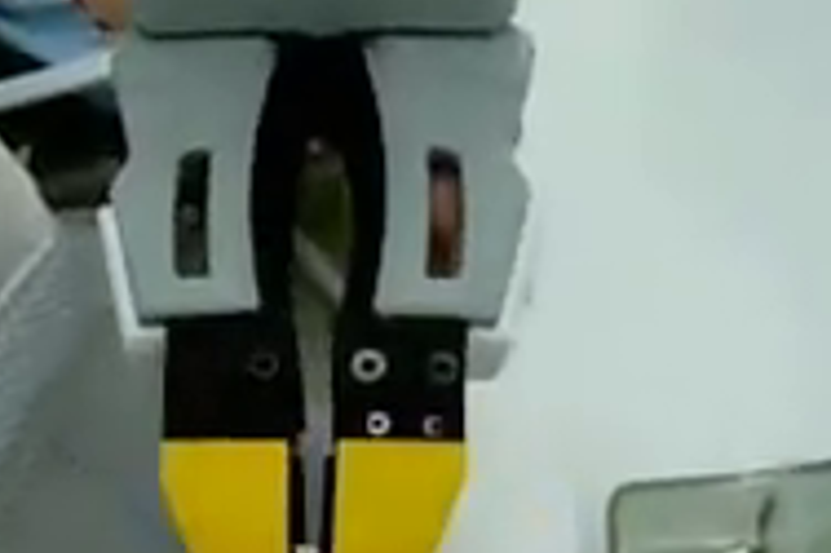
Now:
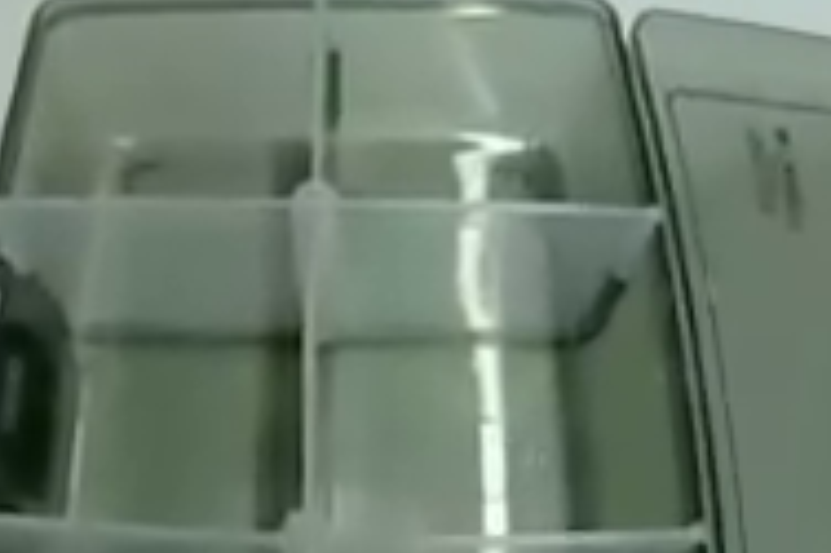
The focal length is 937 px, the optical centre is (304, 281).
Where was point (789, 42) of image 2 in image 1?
out of view
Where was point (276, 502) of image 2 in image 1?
out of view
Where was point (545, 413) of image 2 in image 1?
out of view
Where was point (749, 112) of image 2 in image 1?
out of view
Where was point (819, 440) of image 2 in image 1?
out of view
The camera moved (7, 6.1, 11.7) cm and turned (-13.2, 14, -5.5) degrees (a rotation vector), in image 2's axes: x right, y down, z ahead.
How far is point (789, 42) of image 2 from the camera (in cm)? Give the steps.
Same point in image 1: out of view, so can't triangulate
Depth by eye ≈ 17.7 cm
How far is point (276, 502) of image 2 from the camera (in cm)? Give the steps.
Same point in image 1: out of view, so can't triangulate
Depth by eye ≈ 17.5 cm
